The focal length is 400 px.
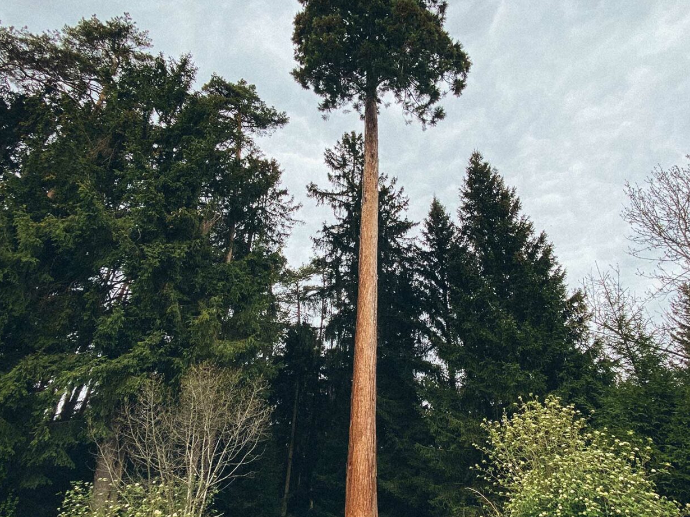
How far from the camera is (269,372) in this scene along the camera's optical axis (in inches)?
439

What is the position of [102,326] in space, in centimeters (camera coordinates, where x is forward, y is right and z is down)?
(939, -551, 160)

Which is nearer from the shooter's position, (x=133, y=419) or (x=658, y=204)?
(x=133, y=419)

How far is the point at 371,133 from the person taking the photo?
1234 cm

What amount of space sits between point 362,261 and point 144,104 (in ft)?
27.5

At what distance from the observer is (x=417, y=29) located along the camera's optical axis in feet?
38.3

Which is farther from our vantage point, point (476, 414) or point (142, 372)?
point (476, 414)

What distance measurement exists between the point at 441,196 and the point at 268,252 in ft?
25.0

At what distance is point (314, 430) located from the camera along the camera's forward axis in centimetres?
1617

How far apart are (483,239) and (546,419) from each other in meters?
7.19

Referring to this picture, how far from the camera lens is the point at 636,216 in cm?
1101

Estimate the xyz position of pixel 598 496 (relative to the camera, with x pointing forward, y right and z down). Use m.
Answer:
(4.71, 3.19, 3.00)

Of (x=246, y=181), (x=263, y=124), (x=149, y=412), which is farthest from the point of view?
(x=263, y=124)

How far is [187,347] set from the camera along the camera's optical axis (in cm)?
995

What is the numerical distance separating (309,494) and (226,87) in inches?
615

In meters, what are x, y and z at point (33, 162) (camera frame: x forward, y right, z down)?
(10.53, -7.67, -2.32)

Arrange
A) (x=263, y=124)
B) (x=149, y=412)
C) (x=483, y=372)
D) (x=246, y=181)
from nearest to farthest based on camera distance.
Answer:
(x=149, y=412)
(x=483, y=372)
(x=246, y=181)
(x=263, y=124)

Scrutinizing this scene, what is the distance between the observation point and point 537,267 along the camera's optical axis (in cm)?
1143

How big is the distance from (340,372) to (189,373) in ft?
25.1

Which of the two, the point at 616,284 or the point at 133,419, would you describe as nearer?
the point at 133,419

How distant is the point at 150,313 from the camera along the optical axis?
395 inches

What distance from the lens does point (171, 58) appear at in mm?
13818

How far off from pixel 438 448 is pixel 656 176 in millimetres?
9822
